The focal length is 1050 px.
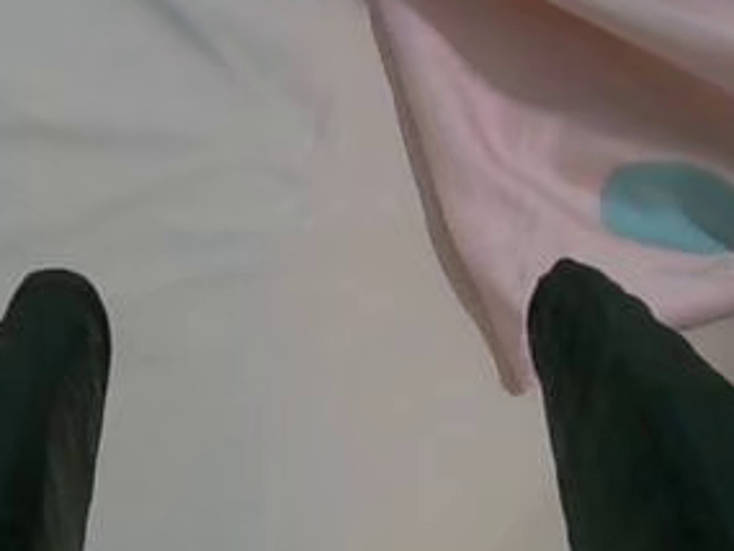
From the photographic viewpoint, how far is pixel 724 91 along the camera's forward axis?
306 millimetres

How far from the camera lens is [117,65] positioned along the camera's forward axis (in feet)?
1.207

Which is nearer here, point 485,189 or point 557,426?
point 557,426

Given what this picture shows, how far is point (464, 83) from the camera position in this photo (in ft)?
1.159

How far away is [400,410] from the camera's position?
0.331m

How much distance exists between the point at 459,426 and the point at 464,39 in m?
0.127

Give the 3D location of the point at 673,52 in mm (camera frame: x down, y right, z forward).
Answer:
(-64, 86, 305)

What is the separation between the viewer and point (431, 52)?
0.357m

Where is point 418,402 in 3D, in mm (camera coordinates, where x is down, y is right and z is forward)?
(39, 15, 332)

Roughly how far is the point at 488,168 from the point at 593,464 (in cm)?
26.0

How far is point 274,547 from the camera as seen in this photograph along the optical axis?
1.039ft

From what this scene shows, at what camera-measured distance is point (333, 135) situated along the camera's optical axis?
359 millimetres

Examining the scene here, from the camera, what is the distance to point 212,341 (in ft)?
1.104

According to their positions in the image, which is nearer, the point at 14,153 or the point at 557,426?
the point at 557,426

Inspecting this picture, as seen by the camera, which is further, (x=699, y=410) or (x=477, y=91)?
(x=477, y=91)

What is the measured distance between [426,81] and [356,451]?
124 mm

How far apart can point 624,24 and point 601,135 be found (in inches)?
1.61

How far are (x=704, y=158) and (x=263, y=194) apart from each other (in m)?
0.138

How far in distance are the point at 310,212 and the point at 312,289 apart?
2.7 centimetres

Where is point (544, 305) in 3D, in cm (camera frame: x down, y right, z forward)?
(0.3, 1.7, 10.4)

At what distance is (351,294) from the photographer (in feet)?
1.122
